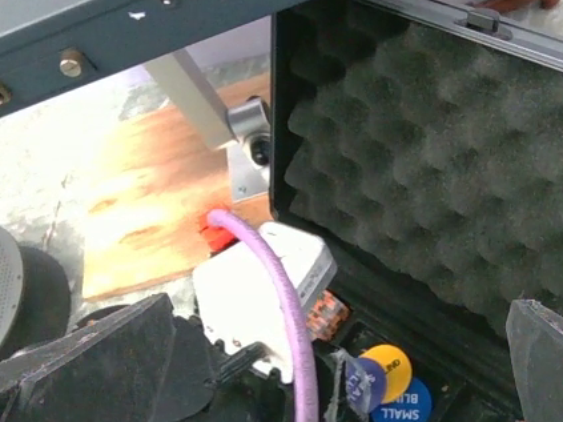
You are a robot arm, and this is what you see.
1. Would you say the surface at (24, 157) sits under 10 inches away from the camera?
No.
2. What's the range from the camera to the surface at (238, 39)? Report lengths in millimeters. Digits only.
697
